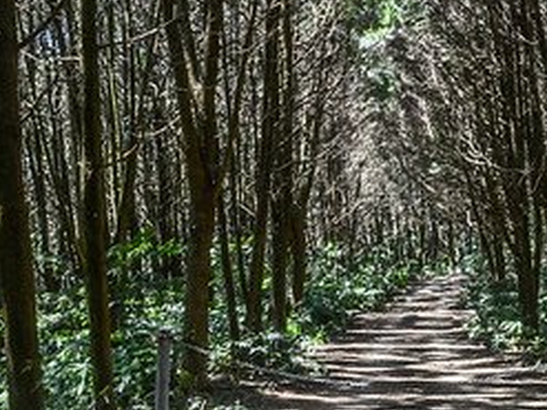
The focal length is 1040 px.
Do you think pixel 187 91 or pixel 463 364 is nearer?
pixel 187 91

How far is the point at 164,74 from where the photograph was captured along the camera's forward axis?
21.6 meters

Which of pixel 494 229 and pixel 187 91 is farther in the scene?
pixel 494 229

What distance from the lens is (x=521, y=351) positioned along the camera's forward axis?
65.8ft

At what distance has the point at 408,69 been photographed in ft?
106

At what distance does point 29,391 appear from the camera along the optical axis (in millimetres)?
8639

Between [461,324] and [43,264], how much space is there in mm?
13362

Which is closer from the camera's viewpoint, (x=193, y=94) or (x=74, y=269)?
(x=193, y=94)

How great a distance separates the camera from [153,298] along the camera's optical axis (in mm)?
21076

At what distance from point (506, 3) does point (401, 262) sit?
164 feet

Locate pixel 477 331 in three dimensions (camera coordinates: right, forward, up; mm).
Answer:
(5098, 25588, -3157)

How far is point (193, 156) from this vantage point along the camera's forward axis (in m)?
13.7

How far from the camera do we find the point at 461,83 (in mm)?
24810

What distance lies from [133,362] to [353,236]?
37043 mm

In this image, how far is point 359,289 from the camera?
36143 millimetres

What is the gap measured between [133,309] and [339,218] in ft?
81.8

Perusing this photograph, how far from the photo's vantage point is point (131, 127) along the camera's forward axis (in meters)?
18.2

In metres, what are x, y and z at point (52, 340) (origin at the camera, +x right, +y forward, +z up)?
(-3.02, 14.54, -1.86)

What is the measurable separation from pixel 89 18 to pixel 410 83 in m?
22.9

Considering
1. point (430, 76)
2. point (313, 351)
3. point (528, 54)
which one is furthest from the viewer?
point (430, 76)

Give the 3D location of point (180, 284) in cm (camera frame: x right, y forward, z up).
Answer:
(-179, 2041, -156)

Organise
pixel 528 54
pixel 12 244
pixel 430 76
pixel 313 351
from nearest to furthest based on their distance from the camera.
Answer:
pixel 12 244
pixel 528 54
pixel 313 351
pixel 430 76

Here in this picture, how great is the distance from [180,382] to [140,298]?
252 inches
